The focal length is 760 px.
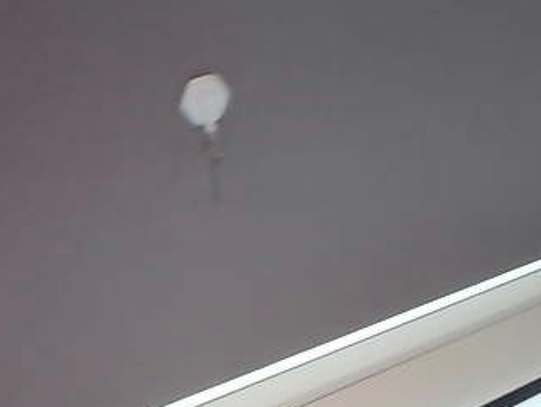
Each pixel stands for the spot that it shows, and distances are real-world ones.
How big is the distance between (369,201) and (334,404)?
0.167 meters

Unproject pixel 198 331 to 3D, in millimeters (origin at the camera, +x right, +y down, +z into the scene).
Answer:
(-54, 95, 566)

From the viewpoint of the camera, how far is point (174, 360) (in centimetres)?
56.5

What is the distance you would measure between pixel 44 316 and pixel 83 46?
171mm

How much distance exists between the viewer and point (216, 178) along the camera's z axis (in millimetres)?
519

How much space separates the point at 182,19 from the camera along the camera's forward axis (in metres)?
0.463

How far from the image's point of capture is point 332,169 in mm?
569

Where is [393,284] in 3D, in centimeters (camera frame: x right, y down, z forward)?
(10.8, 7.1, 66.3)

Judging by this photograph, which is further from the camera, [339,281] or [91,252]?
[339,281]

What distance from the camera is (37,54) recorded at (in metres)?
0.428

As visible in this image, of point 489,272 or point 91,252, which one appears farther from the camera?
point 489,272

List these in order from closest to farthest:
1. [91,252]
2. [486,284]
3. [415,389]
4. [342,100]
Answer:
[91,252] → [342,100] → [415,389] → [486,284]

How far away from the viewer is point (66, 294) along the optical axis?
49.4 cm

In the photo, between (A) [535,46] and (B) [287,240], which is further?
(A) [535,46]

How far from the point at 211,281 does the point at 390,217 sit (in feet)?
0.536

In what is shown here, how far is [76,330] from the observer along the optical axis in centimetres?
50.9

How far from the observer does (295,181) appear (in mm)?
555

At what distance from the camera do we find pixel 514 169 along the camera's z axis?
686mm

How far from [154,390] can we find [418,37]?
0.323 meters

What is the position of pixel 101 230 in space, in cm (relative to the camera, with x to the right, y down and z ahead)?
(-10.5, 1.7, 48.9)

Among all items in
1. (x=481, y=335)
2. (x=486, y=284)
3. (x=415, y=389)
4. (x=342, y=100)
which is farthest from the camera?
(x=486, y=284)

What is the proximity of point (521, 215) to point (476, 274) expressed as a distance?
0.071 m

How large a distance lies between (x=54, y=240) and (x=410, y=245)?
1.012ft
